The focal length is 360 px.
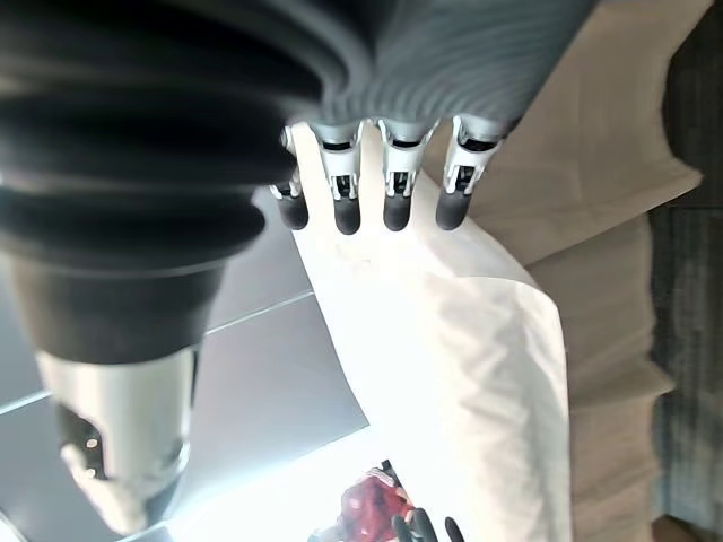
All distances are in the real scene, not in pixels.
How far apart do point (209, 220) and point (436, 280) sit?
1.177 feet

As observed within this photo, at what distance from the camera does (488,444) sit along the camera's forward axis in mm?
489

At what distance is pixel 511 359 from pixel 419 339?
11.0 centimetres

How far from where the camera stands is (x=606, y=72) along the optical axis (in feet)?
1.180

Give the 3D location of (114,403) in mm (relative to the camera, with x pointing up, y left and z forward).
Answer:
(-24, 50, 78)

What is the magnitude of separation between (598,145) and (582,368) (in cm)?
28.8

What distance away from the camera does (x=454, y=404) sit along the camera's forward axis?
1.565ft

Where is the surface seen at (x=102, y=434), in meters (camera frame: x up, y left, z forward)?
(-0.033, 0.055, 0.081)

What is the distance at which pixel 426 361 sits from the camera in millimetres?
478

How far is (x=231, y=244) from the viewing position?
75 mm

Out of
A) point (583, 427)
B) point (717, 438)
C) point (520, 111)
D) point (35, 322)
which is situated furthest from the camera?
point (717, 438)

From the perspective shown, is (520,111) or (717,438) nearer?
(520,111)

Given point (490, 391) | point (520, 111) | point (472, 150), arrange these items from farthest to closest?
point (490, 391) → point (472, 150) → point (520, 111)

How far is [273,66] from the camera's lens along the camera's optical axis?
64 millimetres

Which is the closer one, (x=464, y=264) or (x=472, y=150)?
(x=472, y=150)

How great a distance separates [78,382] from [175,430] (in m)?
0.026

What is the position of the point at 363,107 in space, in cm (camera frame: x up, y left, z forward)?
(4.7, -0.5, 9.1)

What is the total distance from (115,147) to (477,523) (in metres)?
0.701

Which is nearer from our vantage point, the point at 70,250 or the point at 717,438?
the point at 70,250

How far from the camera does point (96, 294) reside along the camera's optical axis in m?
0.067

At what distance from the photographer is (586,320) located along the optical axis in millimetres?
465

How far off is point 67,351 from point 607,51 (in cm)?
49.5

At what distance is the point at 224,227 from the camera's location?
0.072m
